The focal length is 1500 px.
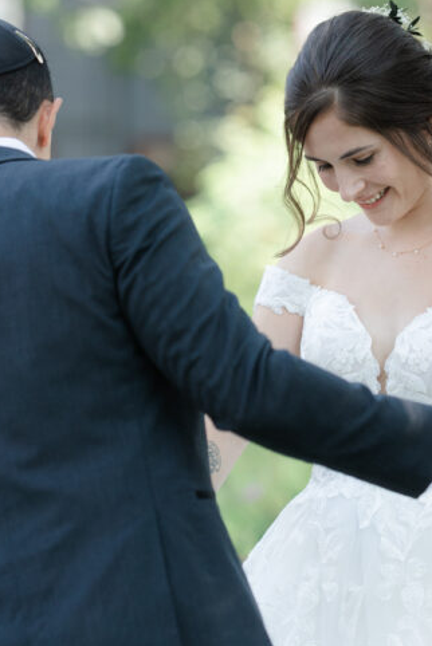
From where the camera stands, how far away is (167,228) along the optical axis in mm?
2126

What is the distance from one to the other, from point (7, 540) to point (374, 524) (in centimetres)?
106

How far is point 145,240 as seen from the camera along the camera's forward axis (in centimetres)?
211

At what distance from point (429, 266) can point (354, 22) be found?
513 millimetres

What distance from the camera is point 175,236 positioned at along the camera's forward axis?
2.13 metres

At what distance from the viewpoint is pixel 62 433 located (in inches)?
83.5

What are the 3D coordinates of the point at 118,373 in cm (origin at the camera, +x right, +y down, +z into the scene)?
(-14, 7, 214)

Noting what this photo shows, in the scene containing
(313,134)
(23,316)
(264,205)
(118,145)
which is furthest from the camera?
(118,145)

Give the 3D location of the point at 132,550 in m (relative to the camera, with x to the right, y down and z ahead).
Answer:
(-0.12, 0.32, 2.12)

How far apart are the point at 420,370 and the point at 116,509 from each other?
3.37 ft

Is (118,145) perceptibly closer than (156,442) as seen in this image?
No

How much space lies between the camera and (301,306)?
323cm

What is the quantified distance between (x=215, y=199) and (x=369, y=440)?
686cm

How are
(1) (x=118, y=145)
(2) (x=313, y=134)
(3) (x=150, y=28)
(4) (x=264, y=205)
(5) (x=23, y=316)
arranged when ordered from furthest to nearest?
1. (1) (x=118, y=145)
2. (3) (x=150, y=28)
3. (4) (x=264, y=205)
4. (2) (x=313, y=134)
5. (5) (x=23, y=316)

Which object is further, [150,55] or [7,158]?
[150,55]

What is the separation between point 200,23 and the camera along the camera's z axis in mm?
22552

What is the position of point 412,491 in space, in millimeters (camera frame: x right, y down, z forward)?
(294, 251, 2232)

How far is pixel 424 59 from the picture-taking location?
3.04m

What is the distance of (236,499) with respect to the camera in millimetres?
5857

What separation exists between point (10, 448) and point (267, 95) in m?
11.2

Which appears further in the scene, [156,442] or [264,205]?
[264,205]

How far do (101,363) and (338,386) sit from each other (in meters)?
0.35

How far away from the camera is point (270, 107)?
11.2m
